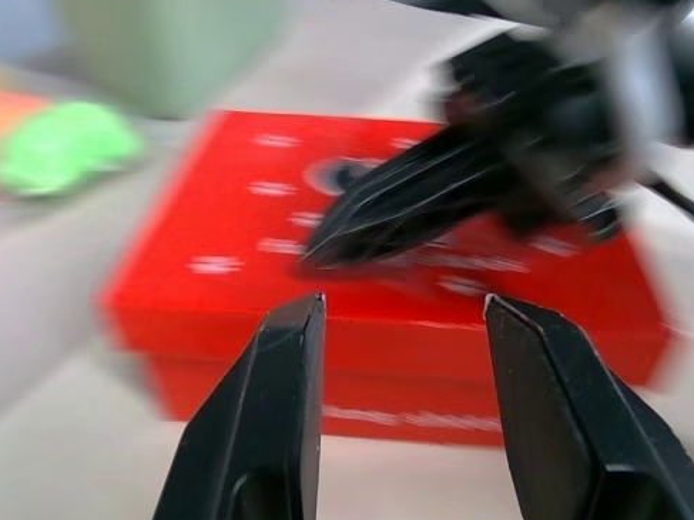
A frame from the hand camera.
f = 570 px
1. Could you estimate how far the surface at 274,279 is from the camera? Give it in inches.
Estimated at 8.3 inches.
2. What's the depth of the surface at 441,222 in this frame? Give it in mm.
The depth is 197 millimeters.
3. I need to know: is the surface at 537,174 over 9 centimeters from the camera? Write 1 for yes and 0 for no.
1
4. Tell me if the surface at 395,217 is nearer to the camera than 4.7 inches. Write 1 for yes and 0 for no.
0
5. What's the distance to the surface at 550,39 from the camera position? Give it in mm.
The camera is 166 millimeters from the surface at 550,39.
